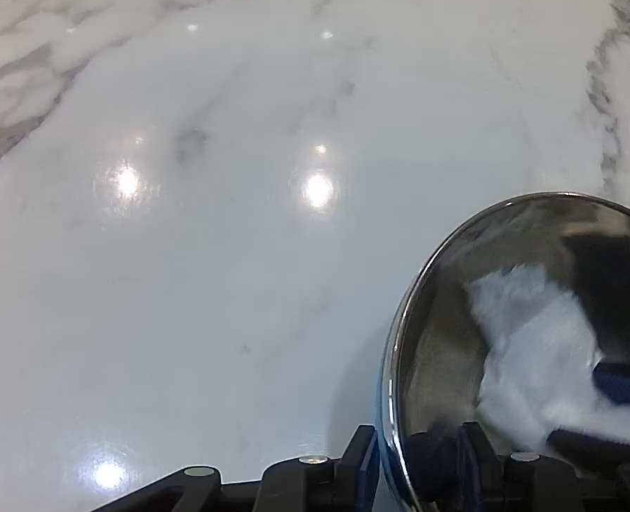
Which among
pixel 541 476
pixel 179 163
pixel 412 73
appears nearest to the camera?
pixel 541 476

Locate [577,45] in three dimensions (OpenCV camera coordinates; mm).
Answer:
(166, -147, 299)

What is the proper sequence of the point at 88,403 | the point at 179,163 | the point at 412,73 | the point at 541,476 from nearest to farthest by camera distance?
the point at 541,476 < the point at 88,403 < the point at 179,163 < the point at 412,73

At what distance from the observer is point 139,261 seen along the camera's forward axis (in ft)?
0.649

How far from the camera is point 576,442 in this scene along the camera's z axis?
135mm

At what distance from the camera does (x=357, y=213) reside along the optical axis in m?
0.216

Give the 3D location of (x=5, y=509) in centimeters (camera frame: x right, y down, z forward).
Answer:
(-11.8, 8.5, 15.0)

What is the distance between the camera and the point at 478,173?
9.20 inches

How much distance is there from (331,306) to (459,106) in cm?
12.9

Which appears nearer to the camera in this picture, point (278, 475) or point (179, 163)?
point (278, 475)

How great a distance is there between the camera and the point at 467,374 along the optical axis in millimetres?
154

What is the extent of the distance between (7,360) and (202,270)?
0.087m

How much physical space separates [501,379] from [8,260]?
0.644 ft

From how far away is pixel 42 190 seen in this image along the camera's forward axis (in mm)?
209

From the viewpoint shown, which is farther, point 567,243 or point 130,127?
point 130,127

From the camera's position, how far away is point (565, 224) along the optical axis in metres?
0.152

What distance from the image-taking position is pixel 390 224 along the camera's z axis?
216mm

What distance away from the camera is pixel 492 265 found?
155 millimetres

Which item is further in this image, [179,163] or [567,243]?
[179,163]

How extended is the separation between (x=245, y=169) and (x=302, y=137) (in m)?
0.031

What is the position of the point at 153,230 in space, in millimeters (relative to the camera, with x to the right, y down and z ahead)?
(-65, -11, 204)

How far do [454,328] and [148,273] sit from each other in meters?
0.116

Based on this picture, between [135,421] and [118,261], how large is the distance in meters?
0.062
